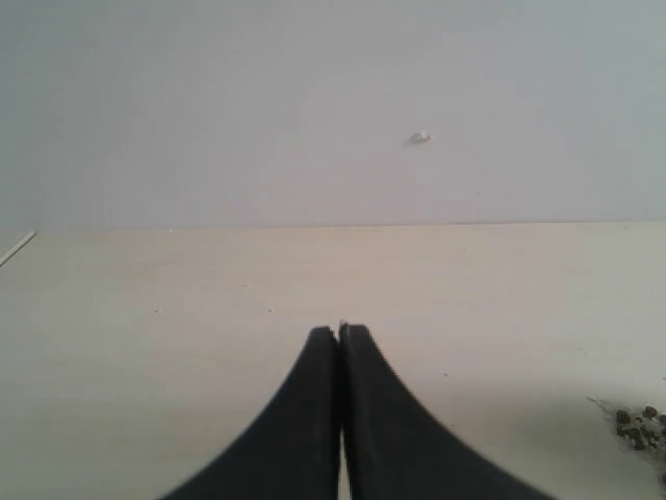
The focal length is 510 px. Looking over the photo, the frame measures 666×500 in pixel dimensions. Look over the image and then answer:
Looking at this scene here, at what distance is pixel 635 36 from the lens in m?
0.590

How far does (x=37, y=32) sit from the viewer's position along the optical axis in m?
0.580

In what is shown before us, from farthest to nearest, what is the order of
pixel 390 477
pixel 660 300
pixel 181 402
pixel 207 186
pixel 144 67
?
pixel 207 186 > pixel 144 67 > pixel 660 300 > pixel 181 402 > pixel 390 477

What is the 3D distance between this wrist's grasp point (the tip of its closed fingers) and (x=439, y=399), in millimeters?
320

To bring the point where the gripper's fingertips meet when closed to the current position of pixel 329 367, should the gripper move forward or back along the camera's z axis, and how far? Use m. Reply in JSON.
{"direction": "back", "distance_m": 0.025}

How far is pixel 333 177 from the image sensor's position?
2.228 feet

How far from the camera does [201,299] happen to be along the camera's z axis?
55.1cm

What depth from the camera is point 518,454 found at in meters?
0.361

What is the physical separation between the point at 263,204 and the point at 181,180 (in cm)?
11.2

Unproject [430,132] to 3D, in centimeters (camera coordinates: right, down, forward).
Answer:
(12.5, -11.9, 64.8)

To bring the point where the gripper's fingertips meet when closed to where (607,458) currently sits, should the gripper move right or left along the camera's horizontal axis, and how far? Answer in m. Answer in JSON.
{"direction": "right", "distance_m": 0.188}

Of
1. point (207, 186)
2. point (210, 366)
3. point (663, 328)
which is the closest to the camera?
point (210, 366)

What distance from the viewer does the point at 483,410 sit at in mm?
399

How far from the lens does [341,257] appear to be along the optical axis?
2.086 ft

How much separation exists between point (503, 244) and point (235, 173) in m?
0.361

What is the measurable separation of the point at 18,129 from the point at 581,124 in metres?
0.699

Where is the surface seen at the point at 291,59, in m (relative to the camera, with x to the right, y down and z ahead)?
(-0.046, -0.194, 0.599)

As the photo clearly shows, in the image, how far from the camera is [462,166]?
672mm

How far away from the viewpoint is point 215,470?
66mm

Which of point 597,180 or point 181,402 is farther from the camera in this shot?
point 597,180

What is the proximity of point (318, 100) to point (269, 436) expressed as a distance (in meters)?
0.581

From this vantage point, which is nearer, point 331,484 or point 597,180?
point 331,484

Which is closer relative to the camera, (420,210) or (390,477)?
(390,477)

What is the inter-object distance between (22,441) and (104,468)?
0.074 meters

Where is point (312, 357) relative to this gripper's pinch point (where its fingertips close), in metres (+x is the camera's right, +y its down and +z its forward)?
(-0.005, -0.007, -0.021)

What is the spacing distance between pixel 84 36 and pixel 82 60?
0.028m

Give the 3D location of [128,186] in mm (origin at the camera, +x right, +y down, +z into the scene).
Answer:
(-268, -53, 682)
